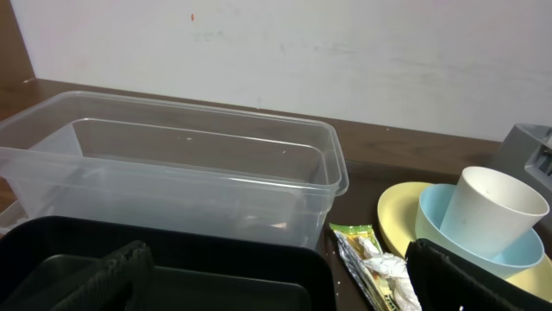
To aim the arm at the bowl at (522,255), jog it 24.4 centimeters to the right and 13.9 centimeters down.
In the gripper's frame, the black tray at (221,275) sits relative to its pointing line, up or down, at 14.3 centimeters down.
Horizontally, the black tray is offset from the gripper to the left.
The forward offset of the bowl from the gripper's fingertips along the gripper's pointing direction is 13.5 centimeters.
In the pointing direction, the distance still to close between the jaws and the black tray is 11.5 centimeters.
